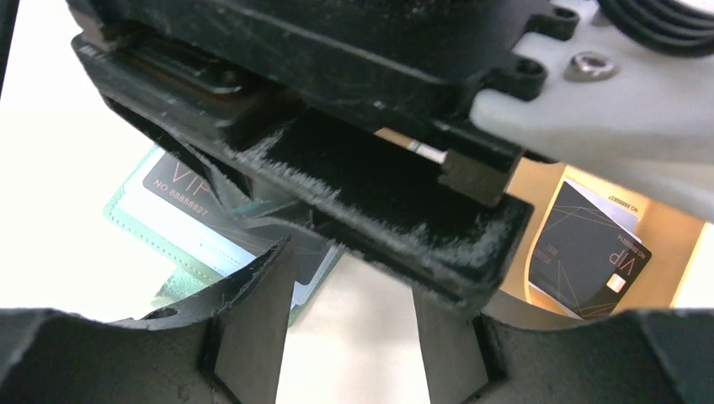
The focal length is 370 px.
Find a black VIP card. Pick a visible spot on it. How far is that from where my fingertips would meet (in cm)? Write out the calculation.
Where the fingertips would meet: at (351, 244), depth: about 15.0 cm
Black VIP card: at (588, 260), depth: about 20.3 cm
Ahead = object depth - fingertip depth = 20.3 - 15.0 = 5.3 cm
Right of the fingertips: about 13.3 cm
Down from the fingertips: about 1.5 cm
Total distance = sqrt(ahead^2 + right^2 + down^2) = sqrt(5.3^2 + 13.3^2 + 1.5^2) = 14.4 cm
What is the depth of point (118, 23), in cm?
7.1
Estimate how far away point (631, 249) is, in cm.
20.8
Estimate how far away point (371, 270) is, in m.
0.198
